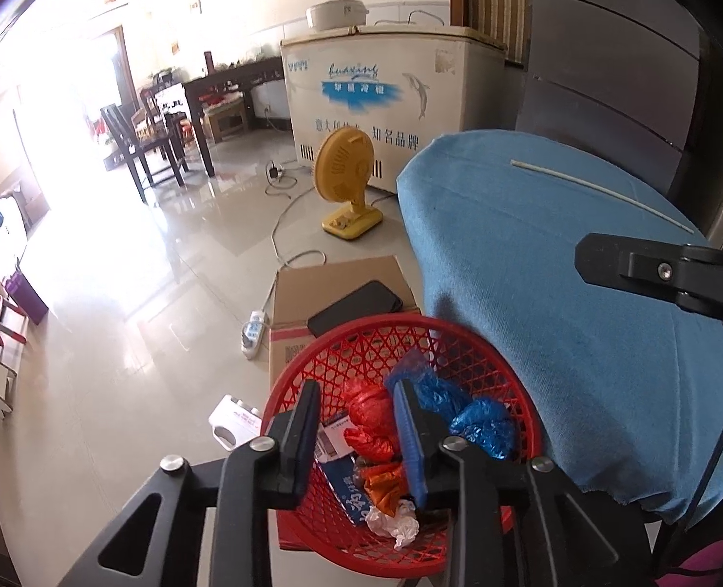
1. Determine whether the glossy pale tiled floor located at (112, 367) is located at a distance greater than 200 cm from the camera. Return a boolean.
false
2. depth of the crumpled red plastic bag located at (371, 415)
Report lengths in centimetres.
26.5 cm
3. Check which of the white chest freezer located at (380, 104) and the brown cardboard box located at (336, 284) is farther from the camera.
the white chest freezer
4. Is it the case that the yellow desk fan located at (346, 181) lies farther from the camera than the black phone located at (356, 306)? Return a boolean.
true
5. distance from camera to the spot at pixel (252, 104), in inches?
105.6 in
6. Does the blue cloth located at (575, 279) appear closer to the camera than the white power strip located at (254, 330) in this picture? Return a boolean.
true
